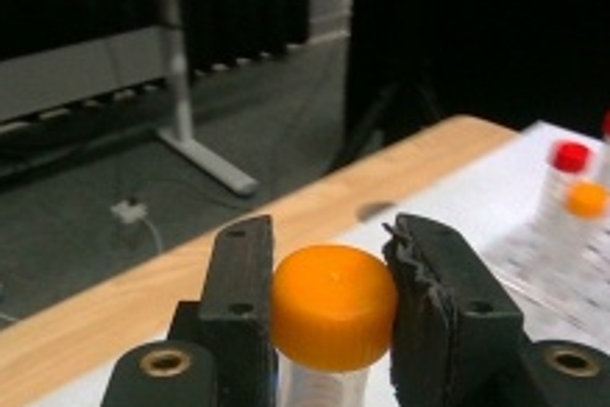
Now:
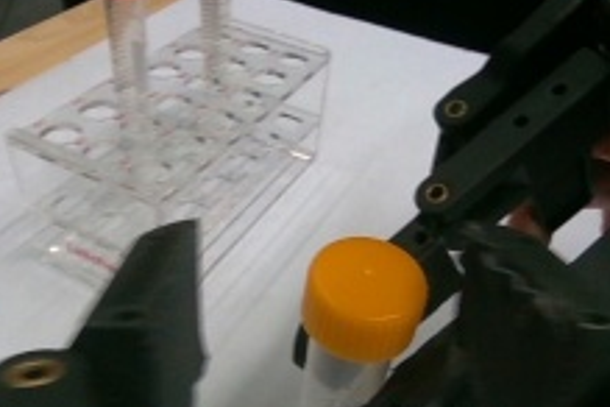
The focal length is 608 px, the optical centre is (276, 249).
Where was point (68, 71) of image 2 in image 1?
[435, 194]
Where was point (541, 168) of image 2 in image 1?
out of view
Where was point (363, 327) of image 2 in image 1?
moved
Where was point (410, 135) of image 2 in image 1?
out of view
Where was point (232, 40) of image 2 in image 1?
out of view
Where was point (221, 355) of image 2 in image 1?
out of view
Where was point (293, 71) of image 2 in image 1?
out of view
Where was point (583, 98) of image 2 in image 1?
out of view
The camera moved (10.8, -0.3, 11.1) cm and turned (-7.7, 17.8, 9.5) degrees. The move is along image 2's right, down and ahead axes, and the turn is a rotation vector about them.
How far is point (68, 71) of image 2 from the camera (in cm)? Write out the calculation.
Same point in image 1: (435, 194)
Lens distortion: small
Corrected for the turn = (435, 194) rotated by (7.7, -17.8, -9.5) degrees = (227, 103)
Parallax in x = 227 − 68 = 159 px
Pixels from centre = 227 − 276 = -49 px
Depth = (focal length × move right − pixels from centre × move ahead) ÷ parallax = (608 × 10.8 − (-49) × 11.1) ÷ 159 = (6566.4 − (-543.9)) ÷ 159 = 7110.3 ÷ 159 = 44.7 cm
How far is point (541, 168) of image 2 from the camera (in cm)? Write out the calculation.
Same point in image 1: out of view, so can't triangulate
Depth by eye ≈ 14.3 cm
